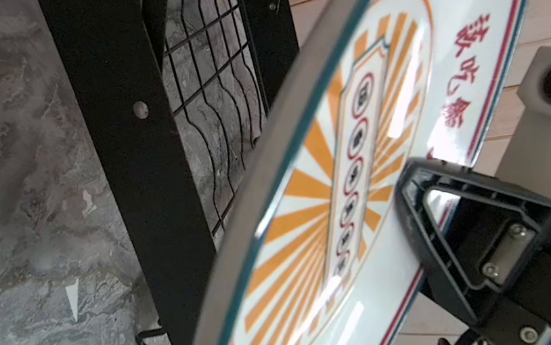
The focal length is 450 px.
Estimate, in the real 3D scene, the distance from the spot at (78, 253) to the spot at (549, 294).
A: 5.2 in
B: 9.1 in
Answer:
B
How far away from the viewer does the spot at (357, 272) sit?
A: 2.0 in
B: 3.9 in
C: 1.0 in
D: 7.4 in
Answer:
D
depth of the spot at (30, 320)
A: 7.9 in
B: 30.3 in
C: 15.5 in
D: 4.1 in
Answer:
A
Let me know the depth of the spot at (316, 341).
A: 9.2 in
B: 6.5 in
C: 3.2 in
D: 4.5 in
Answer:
B
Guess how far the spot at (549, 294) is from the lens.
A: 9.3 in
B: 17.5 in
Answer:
A
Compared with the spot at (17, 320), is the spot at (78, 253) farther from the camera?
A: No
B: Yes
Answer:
B
